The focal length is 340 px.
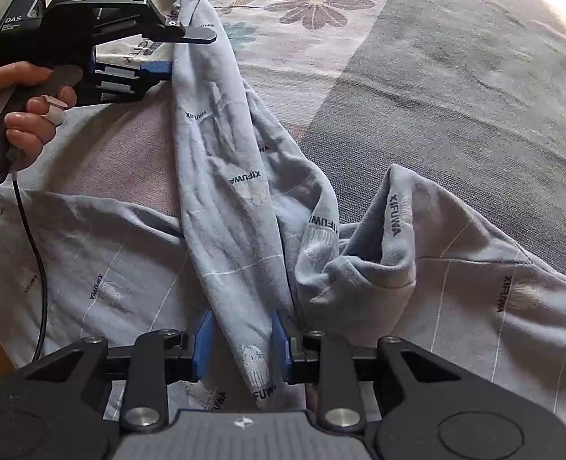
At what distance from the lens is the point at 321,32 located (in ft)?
0.89

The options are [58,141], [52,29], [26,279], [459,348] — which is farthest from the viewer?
[58,141]

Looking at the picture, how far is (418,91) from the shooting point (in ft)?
0.73

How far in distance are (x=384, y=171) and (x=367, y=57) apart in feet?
0.37

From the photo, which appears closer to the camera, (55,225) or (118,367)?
(118,367)

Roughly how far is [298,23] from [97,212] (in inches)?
9.84

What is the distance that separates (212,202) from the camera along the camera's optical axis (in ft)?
0.67

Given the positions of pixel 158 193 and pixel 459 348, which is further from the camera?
pixel 158 193

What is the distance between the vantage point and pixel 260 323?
0.516ft

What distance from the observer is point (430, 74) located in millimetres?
228

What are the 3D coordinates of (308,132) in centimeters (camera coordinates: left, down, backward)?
(-1.9, -6.6, -22.7)

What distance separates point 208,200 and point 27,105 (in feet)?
0.52

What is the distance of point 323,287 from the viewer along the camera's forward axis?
0.438 feet

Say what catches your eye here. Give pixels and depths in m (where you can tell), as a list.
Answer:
- bed (459, 77): 0.222 m
- pale blue-grey garment (222, 199): 0.203 m
- black cable (39, 264)

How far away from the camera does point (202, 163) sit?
21.8 cm

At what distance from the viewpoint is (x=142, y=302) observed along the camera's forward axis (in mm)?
196

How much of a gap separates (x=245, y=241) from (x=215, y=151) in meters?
0.07

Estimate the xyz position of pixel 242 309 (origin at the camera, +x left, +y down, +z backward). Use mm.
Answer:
(19, 38, -160)
